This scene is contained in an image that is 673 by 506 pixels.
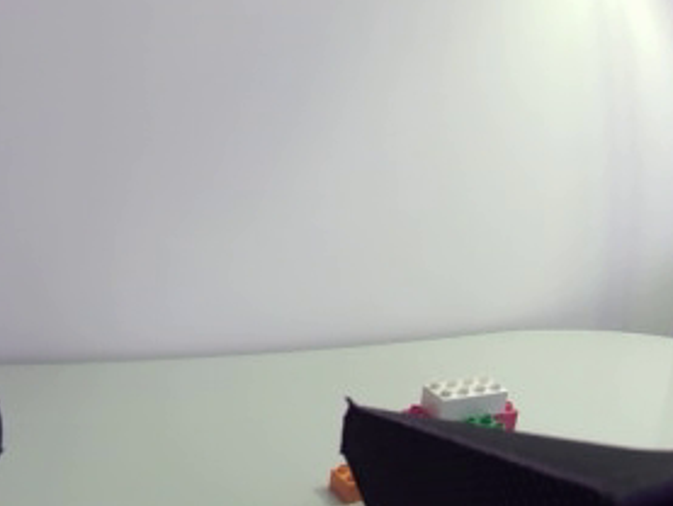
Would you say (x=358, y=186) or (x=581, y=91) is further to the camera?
(x=581, y=91)

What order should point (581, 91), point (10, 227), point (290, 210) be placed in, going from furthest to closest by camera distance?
point (581, 91)
point (290, 210)
point (10, 227)

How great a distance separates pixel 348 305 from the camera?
2.907 feet

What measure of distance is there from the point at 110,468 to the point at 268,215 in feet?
1.509

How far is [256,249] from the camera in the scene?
0.811 metres

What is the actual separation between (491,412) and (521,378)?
38.4cm

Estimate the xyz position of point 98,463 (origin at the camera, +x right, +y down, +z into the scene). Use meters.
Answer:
(-0.208, 0.193, 0.441)

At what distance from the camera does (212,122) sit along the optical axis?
29.90 inches

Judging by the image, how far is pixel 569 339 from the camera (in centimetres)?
95.8

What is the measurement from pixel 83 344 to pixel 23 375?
0.367ft

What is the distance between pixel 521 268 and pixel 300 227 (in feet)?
1.526

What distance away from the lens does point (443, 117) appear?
0.915 metres

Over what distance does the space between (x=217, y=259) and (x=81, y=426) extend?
0.341 m

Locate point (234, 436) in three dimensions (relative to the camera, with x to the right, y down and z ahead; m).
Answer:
(-0.097, 0.186, 0.532)

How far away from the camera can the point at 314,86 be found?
32.05 inches

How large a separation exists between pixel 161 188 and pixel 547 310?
0.787 m

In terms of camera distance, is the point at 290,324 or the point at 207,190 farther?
the point at 290,324

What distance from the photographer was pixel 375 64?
0.851 m

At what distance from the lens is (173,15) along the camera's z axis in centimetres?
71.5

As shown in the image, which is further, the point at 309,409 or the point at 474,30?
the point at 474,30

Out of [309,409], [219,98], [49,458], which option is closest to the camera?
[49,458]

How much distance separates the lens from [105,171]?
70.7 cm

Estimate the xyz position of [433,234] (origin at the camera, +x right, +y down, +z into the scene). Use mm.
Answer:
(168, -31, 935)
